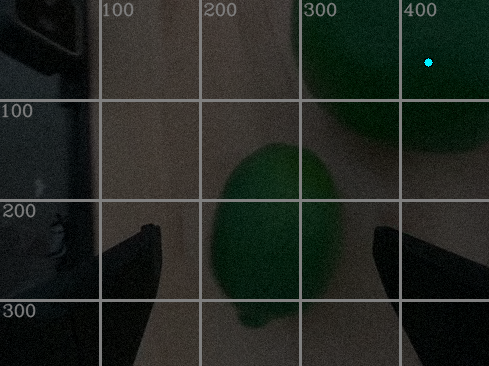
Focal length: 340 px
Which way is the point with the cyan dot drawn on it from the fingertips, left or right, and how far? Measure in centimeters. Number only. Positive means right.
3.9

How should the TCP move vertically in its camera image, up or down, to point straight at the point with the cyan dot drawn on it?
up

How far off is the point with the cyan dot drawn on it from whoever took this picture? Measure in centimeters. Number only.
8.9

